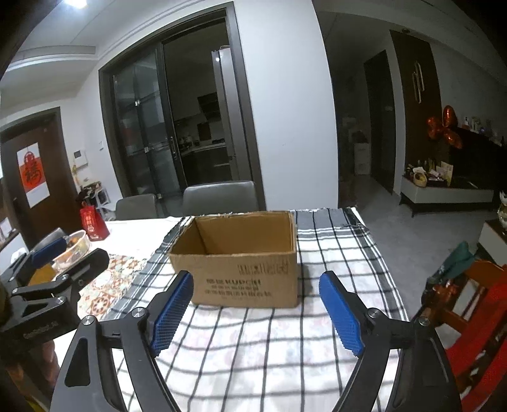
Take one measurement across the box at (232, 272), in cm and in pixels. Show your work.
Physical span ≈ 20.1 cm
Edges: (232, 214), (233, 306)
Apparent span = √((233 - 232)² + (306 - 214)²) = 92 px
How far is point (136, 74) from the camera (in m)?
1.235
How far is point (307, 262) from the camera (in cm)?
47.8
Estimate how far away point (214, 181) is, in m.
3.638
